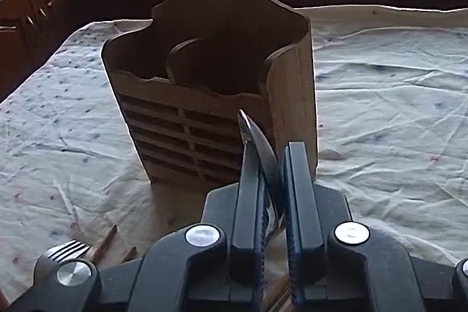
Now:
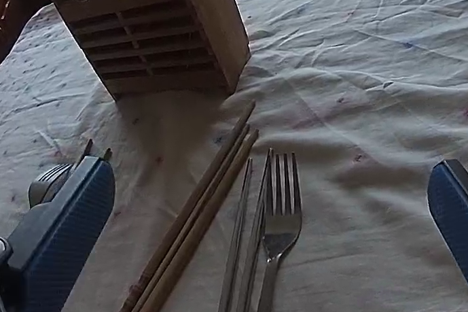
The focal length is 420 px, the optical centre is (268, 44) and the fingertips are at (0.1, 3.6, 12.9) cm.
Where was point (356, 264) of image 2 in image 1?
out of view
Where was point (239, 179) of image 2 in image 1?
out of view
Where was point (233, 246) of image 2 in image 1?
out of view
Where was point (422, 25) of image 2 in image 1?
out of view
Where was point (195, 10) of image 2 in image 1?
[275, 140]
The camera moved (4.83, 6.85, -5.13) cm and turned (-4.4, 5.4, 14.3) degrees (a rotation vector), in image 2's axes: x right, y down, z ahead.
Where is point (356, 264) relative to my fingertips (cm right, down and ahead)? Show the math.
In image 1: out of view, so can't triangulate
Estimated depth ≈ 19.6 cm
Right of the camera ≈ 4.6 cm
Down from the camera ≈ 11.6 cm
From the fingertips = (right, down, depth) - fingertips = (4.6, 11.6, 19.6) - (0.1, 3.6, 12.9) = (4.5, 8.0, 6.7) cm
Is that point where the fingertips would close? no
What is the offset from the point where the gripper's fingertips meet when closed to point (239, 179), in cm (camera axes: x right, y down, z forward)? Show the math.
In image 1: out of view, so can't triangulate
Estimated depth ≈ 27.6 cm
Right of the camera ≈ -2.0 cm
Down from the camera ≈ 9.2 cm
From the fingertips = (right, down, depth) - fingertips = (-2.0, 9.2, 27.6) - (0.1, 3.6, 12.9) = (-2.1, 5.6, 14.7) cm
Is that point where the fingertips would close? no
